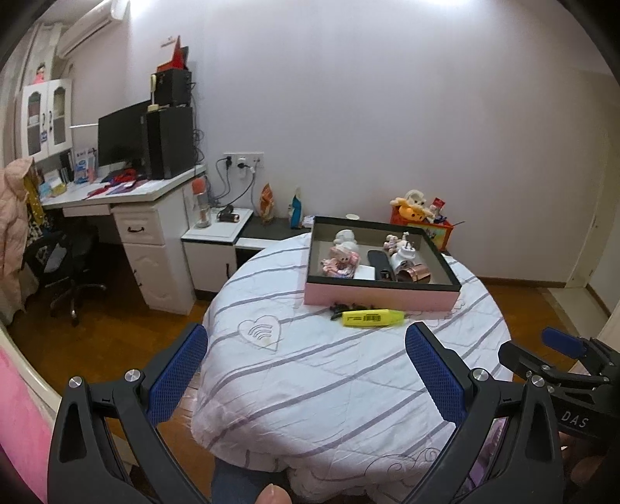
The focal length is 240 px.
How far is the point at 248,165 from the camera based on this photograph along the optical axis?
1.288 m

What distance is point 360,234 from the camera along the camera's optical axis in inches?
22.56

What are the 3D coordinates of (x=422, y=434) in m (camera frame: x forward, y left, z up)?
(0.198, -0.141, -0.214)

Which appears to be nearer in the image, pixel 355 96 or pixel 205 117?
pixel 355 96

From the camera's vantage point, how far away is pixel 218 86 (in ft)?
3.432

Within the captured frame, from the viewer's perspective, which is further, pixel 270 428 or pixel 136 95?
pixel 136 95

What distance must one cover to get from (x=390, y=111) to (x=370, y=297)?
3.853 feet

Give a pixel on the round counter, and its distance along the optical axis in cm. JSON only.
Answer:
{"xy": [310, 388], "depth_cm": 26.3}

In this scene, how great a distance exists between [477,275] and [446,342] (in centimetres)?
175.4

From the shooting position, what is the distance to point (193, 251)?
116.5 centimetres

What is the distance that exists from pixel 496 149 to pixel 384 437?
5.659ft

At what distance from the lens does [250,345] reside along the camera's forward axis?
1.028ft

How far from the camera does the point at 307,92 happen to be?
106.9 centimetres

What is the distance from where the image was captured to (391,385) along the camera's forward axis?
265 mm

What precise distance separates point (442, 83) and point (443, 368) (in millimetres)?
1541

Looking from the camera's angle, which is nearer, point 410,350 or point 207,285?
point 410,350

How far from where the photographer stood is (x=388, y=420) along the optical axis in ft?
0.729

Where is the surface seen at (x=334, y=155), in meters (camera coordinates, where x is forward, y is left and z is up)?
(1.251, -0.165, 0.558)
